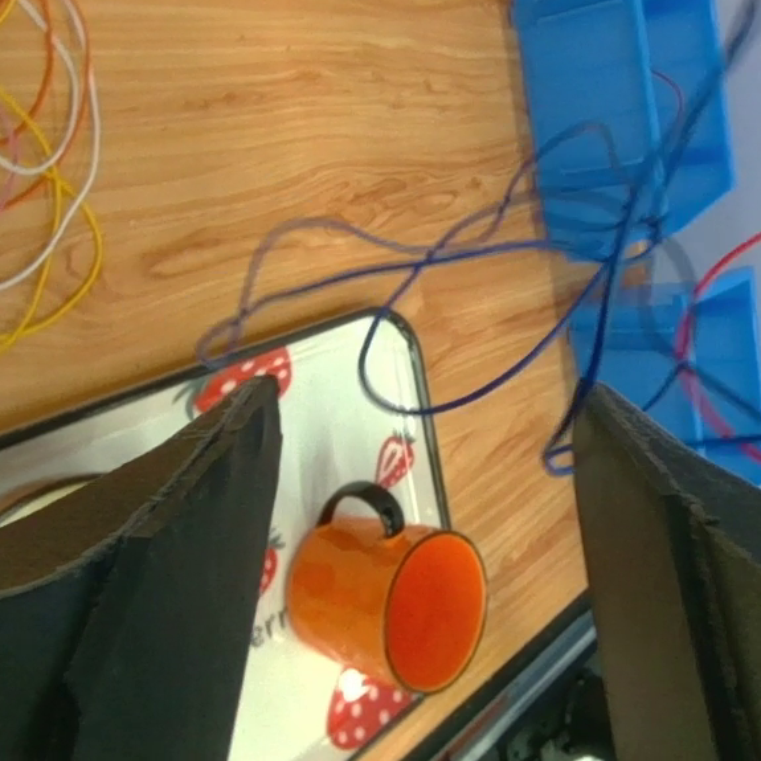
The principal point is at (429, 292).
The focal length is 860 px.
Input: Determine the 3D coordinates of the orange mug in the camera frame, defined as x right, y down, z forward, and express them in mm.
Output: -24, 150, 453
